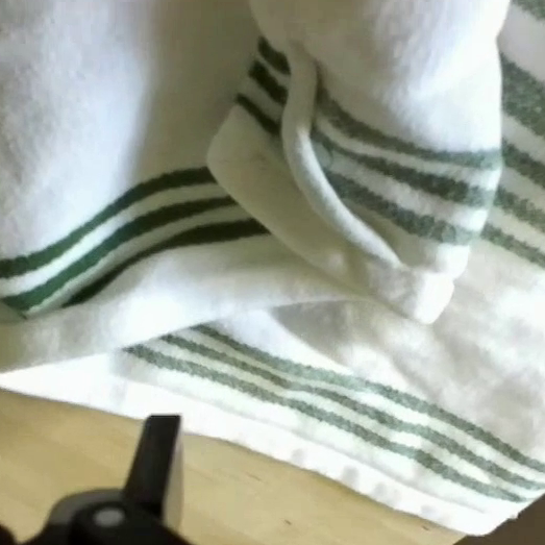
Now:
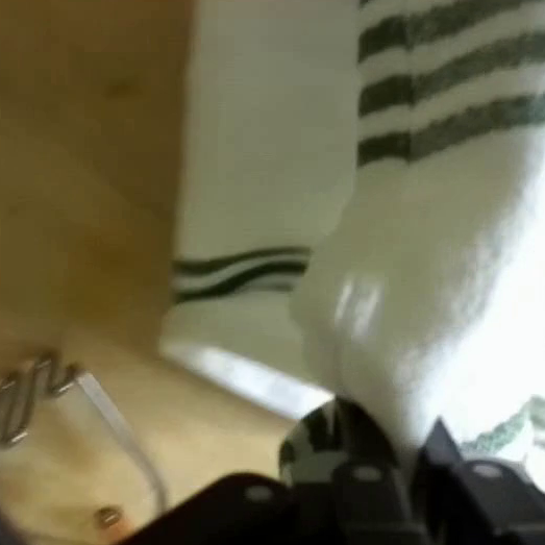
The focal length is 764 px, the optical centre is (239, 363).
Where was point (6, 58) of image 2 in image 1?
out of view
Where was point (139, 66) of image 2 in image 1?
out of view
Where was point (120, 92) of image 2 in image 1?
out of view
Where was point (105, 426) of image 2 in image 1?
out of view
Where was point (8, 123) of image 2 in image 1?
out of view
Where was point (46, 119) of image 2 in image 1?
out of view
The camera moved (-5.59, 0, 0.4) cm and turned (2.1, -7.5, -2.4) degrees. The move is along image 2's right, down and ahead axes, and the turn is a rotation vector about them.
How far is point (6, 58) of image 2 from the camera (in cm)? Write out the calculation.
Match in image 1: out of view, so can't triangulate
Depth by eye ≈ 24.4 cm
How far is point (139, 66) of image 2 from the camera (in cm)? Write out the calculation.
Match in image 1: out of view, so can't triangulate
Depth by eye ≈ 23.8 cm
